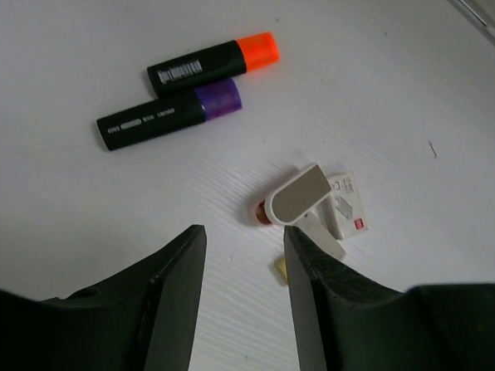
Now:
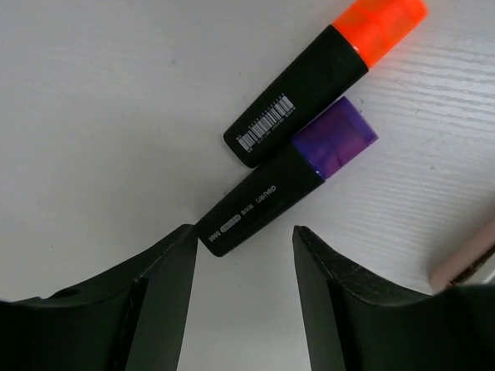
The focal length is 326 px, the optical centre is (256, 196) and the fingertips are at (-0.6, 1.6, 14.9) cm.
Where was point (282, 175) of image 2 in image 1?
[181, 104]
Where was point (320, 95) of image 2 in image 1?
[218, 71]
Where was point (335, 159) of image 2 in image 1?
[216, 110]
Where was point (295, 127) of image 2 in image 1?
[197, 83]
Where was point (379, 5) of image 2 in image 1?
[260, 45]
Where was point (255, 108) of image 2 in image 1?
[176, 60]
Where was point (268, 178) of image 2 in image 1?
[170, 103]
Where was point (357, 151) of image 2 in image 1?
[229, 111]
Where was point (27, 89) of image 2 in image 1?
out of view
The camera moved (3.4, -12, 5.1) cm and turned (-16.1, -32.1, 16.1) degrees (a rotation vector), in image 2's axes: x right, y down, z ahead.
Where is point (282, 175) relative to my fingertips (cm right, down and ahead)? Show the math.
Match in image 1: (181, 104)
Lens distortion: small
Corrected for the turn = (181, 104) rotated by (16.1, 32.1, -16.1) degrees = (329, -7)
Disparity in y = -7 − 175 = -182 px
Pixels from centre = -7 − 196 = -203 px
Depth = (focal length × move down − pixels from centre × move ahead) / disparity = (326 × (-12) − (-203) × 5.1) / (-182) = (-3912 − (-1035.3)) / (-182) = -2876.7 / (-182) = 15.8 cm
Right of the camera = (x − centre x) × depth / focal length = (282 − 256) × 15.8 / 326 = 1.3 cm
Down from the camera = (y − centre y) × depth / focal length = (175 − 196) × 15.8 / 326 = -1.0 cm
Offset = (right, down, depth) − fingertips = (1.3, -1.0, 15.8) − (-0.6, 1.6, 14.9) = (1.9, -2.6, 0.9) cm
Between the fingers? no
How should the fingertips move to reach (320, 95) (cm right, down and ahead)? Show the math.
Match in image 1: (218, 71)
Lens distortion: small
Corrected for the turn = (218, 71) rotated by (16.1, 32.1, -16.1) degrees = (360, -74)
Disparity in y = -74 − 95 = -169 px
Pixels from centre = -74 − 196 = -270 px
Depth = (focal length × move down − pixels from centre × move ahead) / disparity = (326 × (-12) − (-270) × 5.1) / (-169) = (-3912 − (-1377)) / (-169) = -2535 / (-169) = 15.0 cm
Right of the camera = (x − centre x) × depth / focal length = (320 − 256) × 15.0 / 326 = 2.9 cm
Down from the camera = (y − centre y) × depth / focal length = (95 − 196) × 15.0 / 326 = -4.6 cm
Offset = (right, down, depth) − fingertips = (2.9, -4.6, 15.0) − (-0.6, 1.6, 14.9) = (3.5, -6.2, 0.1) cm
Between the fingers? no
